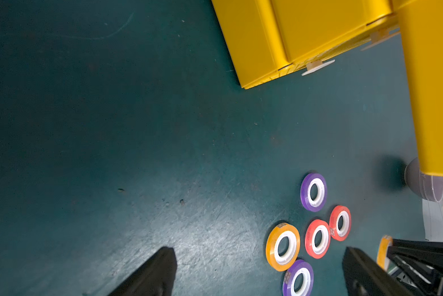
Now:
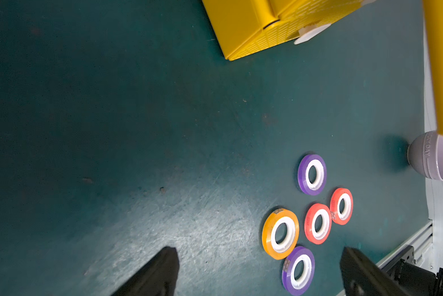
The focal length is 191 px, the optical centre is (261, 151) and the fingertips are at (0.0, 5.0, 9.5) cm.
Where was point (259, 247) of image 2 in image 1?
[262, 258]
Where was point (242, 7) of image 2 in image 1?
[261, 50]
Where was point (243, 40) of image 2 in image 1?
[260, 76]
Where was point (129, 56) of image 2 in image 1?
[162, 85]
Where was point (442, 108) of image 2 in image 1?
[422, 152]
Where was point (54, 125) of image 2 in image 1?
[99, 144]
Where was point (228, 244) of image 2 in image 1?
[236, 254]
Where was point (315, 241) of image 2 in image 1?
[315, 255]
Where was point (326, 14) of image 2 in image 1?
[331, 53]
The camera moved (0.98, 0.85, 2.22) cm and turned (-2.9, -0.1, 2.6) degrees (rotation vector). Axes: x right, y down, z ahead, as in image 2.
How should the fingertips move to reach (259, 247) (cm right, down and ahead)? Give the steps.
Same point in image 1: (262, 258)
Lens distortion: small
With the camera's turn undone = (262, 258) rotated by (2.9, 0.1, -2.6) degrees = (267, 245)
Disparity in x = 267 - 259 = 8 px, too small to triangulate
Estimated depth ≈ 21.3 cm
Right of the camera ≈ -0.3 cm
Down from the camera ≈ 10.0 cm
From the fingertips = (right, down, depth) - fingertips = (-0.3, 10.0, 21.3) - (0.0, 5.0, 9.5) = (-0.3, 5.0, 11.8) cm
Between the fingers? no
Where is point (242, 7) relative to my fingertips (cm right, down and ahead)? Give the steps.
Same point in image 1: (261, 50)
Lens distortion: small
With the camera's turn undone = (261, 50) rotated by (2.9, 0.1, -2.6) degrees = (256, 37)
Disparity in y = 37 - 7 = 30 px
Pixels from centre = 37 - 151 = -114 px
Depth = (focal length * move down - pixels from centre * move ahead) / disparity = (191 * 0.85 - (-114) * 2.22) / 30 = (162.35 - (-253.08)) / 30 = 415.43 / 30 = 13.8 cm
Right of the camera ≈ -1.4 cm
Down from the camera ≈ -9.7 cm
From the fingertips = (right, down, depth) - fingertips = (-1.4, -9.7, 13.8) - (0.0, 5.0, 9.5) = (-1.4, -14.7, 4.3) cm
Between the fingers? no
